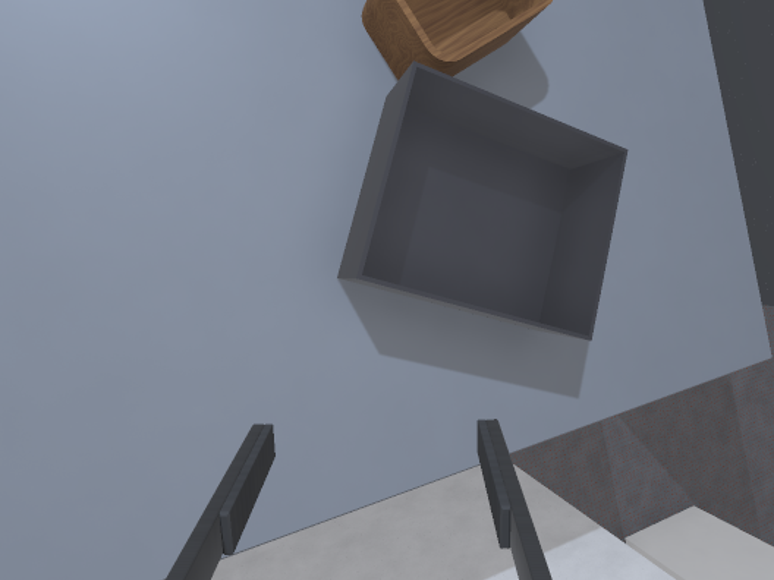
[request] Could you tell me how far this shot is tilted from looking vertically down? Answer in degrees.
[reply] 16
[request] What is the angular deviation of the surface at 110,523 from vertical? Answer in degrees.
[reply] 90
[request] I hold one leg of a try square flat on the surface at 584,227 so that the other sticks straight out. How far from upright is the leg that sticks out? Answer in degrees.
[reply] 90
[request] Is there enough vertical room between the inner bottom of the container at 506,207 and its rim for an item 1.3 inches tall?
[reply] yep
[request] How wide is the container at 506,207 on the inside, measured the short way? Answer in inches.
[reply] 5.1
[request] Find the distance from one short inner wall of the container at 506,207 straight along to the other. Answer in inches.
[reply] 6.2
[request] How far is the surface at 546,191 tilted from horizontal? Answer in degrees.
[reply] 0
